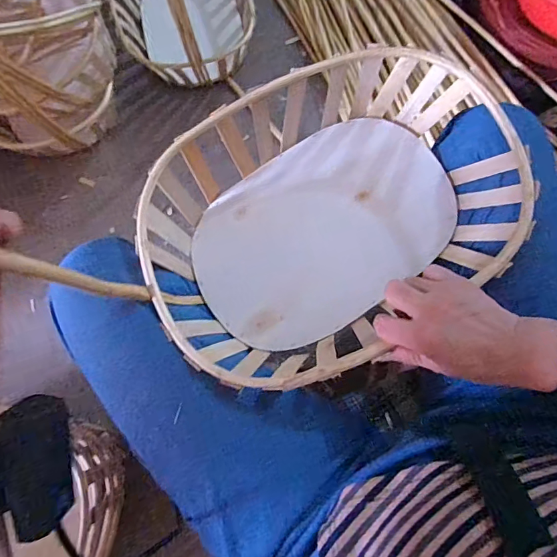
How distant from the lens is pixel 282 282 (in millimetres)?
527

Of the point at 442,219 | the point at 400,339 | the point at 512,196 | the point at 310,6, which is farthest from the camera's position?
the point at 310,6

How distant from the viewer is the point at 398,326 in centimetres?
38.0

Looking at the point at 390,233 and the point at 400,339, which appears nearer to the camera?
the point at 400,339

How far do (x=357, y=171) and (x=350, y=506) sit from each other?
0.357m

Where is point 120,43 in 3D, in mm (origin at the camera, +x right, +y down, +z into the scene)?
(-321, -483, 876)

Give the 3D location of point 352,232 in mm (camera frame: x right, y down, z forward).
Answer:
(91, -58, 522)

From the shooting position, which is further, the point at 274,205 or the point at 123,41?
the point at 123,41

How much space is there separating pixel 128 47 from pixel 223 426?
0.815 meters

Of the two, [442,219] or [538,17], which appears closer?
[442,219]

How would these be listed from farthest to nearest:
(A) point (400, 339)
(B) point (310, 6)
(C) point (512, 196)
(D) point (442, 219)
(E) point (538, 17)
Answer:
(B) point (310, 6)
(E) point (538, 17)
(D) point (442, 219)
(C) point (512, 196)
(A) point (400, 339)

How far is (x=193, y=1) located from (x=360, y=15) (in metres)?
0.408

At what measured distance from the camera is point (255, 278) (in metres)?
0.526

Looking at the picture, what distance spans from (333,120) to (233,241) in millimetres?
201

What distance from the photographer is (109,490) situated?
26.79 inches

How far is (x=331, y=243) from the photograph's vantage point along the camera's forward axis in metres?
0.527

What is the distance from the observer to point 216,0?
102.0 centimetres

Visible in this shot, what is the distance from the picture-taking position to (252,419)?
0.425 m

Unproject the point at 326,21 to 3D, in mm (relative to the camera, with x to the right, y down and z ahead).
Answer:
(114, -600, 965)

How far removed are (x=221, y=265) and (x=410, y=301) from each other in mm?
238

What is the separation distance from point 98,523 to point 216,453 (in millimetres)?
347

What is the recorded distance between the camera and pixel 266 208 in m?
0.537

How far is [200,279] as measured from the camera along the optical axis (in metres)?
0.529
